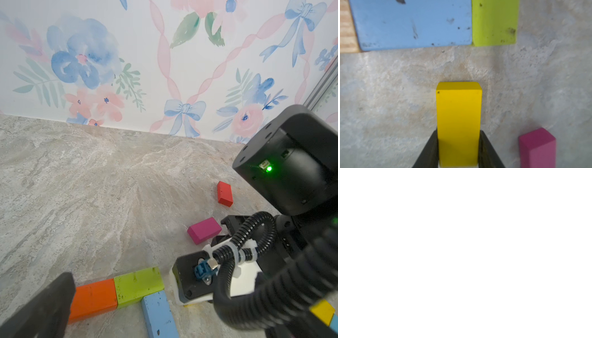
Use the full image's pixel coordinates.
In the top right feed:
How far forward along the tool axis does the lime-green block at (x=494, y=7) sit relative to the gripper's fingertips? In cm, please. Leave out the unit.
1.6
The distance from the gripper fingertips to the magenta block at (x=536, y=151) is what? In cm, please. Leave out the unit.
7.2
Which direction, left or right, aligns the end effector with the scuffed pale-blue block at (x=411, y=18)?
left
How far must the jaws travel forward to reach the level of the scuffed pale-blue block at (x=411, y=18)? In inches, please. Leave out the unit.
0.2
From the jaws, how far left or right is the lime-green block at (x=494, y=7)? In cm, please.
2.0 right
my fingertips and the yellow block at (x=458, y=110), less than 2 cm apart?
no
